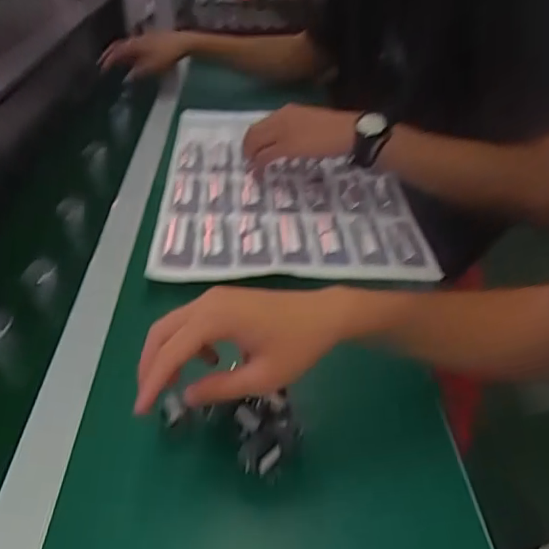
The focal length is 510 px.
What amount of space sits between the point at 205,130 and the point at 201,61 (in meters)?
0.224

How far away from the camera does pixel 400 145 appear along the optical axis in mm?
617

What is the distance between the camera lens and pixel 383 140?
0.615m

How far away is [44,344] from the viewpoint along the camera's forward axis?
52.5 cm

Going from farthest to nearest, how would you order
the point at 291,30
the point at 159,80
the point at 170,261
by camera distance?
the point at 291,30, the point at 159,80, the point at 170,261

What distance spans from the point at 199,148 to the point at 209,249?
25.1 cm

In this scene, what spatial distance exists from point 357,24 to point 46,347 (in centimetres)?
80.7

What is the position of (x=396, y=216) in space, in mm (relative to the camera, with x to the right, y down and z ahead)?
(152, -72, 640)

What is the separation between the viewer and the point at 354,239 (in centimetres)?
58.0

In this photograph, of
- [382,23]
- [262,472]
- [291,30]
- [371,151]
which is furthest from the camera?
[291,30]

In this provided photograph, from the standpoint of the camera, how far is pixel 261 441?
0.381 m

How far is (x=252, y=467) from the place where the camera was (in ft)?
1.222

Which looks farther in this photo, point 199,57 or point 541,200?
point 199,57

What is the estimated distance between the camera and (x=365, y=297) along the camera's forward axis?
0.375 meters

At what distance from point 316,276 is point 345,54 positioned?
65.5cm

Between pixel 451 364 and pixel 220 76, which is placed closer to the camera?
pixel 451 364

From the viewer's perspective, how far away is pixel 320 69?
1.069 meters

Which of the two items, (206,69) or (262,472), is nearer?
(262,472)

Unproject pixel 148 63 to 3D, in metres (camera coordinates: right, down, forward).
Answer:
(-0.248, -0.416, 1.017)

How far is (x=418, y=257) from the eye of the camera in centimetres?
55.9

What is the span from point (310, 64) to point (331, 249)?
0.625m

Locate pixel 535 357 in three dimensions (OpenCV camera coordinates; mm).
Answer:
(201, 64, 395)

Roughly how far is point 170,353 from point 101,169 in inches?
19.99
